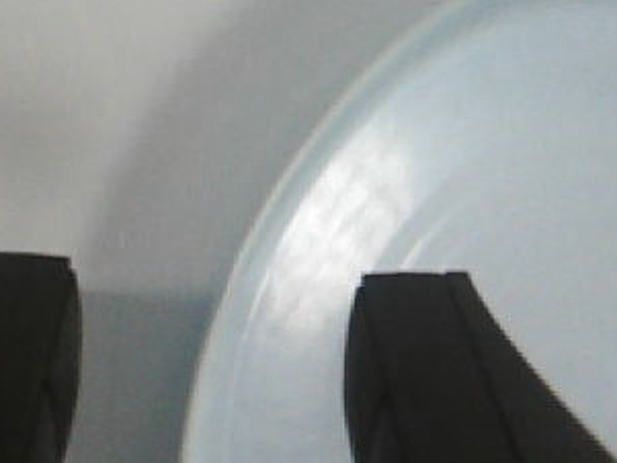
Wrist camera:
Along the viewing direction, how far away is the spot at pixel <306, 423>?
1: 20.3 centimetres
2: 30.5 centimetres
1
what depth is the spot at pixel <58, 41> at
1: 29.7 centimetres
2: 16.5 centimetres
2
How much extra depth does the spot at pixel <519, 253> have over the spot at pixel <70, 136>?
1: 14.1 centimetres
2: 4.5 centimetres
3: 8.0 centimetres
2
